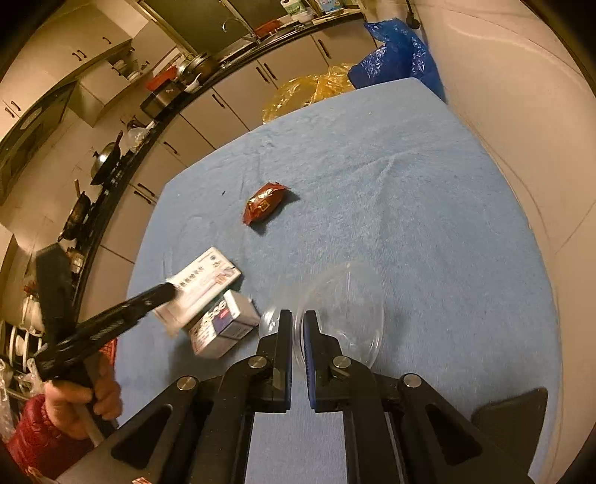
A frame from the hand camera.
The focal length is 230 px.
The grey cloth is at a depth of 232 millimetres.
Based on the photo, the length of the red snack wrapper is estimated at 73 millimetres.
